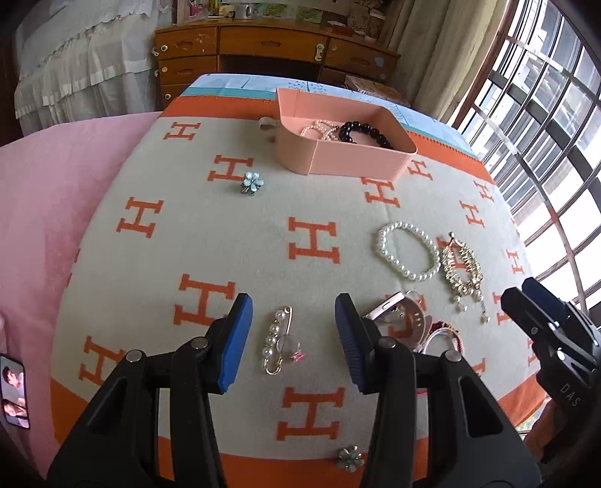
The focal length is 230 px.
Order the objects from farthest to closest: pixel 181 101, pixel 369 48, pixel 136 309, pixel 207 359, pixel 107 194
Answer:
pixel 369 48
pixel 181 101
pixel 107 194
pixel 136 309
pixel 207 359

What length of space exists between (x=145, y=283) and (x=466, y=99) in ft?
3.808

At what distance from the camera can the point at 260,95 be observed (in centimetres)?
35.1

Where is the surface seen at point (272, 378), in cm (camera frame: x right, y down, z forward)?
(-1.6, 10.3, 14.2)

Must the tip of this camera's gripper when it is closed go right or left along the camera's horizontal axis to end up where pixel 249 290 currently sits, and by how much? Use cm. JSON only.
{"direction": "left", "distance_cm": 3.5}

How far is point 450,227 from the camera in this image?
0.250 metres

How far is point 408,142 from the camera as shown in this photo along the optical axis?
265 mm

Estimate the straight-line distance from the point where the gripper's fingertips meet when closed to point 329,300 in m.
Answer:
0.060

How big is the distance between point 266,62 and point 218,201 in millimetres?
1042

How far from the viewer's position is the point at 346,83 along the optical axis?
795 mm

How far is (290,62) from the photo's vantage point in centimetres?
87.8

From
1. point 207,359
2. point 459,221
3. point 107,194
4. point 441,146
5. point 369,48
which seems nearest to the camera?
point 207,359

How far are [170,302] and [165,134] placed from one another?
236 millimetres

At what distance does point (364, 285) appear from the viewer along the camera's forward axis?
0.192m

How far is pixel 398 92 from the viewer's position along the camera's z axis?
2.634 feet

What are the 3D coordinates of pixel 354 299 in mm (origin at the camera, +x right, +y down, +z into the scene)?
(50, 54, 183)

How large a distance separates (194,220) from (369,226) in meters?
0.172

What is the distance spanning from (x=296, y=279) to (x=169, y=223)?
5.08 inches

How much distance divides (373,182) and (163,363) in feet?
0.893

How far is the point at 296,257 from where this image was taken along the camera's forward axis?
0.646 feet

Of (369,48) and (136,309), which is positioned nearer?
(136,309)

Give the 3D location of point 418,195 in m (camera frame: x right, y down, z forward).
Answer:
(0.163, -0.053, 0.270)

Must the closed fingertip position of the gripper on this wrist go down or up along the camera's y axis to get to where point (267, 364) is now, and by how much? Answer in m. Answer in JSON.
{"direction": "down", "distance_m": 0.058}

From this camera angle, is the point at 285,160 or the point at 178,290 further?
the point at 285,160

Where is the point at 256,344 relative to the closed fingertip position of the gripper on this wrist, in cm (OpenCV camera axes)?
(-2.8, 4.5, 2.3)

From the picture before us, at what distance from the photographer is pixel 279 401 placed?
13.3 cm

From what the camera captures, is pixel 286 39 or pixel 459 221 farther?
pixel 286 39
